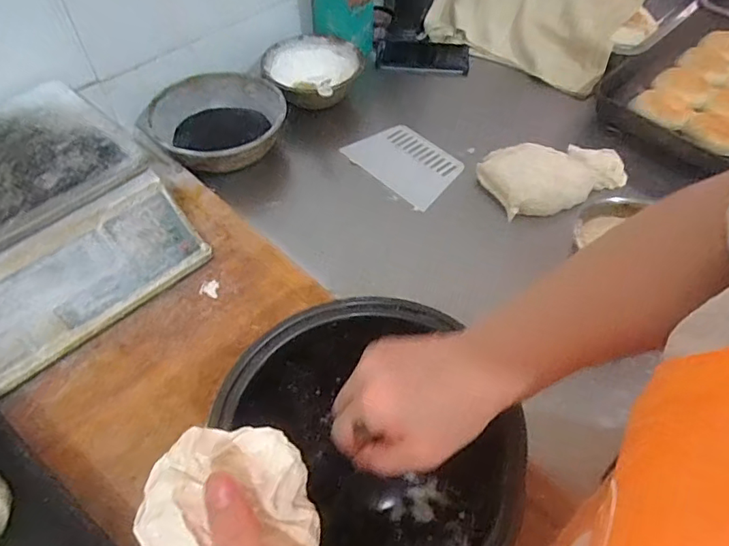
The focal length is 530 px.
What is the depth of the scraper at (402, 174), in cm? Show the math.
Edges: (349, 144), (431, 205)
Physical size ~ 16.0 cm
Apparent size = sqrt((431 - 349)**2 + (205 - 144)**2) = 102 px
Depth = focal length * physical size / apparent size = 530 * 16.0 / 102 = 83.1 cm
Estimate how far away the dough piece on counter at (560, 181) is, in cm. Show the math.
Edges: (479, 184), (625, 166)
Physical size ~ 22.0 cm
Apparent size = sqrt((625 - 479)**2 + (184 - 166)**2) = 147 px
Depth = focal length * physical size / apparent size = 530 * 22.0 / 147 = 79.3 cm
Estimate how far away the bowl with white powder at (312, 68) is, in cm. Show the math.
Edges: (260, 63), (366, 63)
Physical size ~ 17.7 cm
Apparent size = 366 - 260 = 106 px
Depth = focal length * physical size / apparent size = 530 * 17.7 / 106 = 88.5 cm
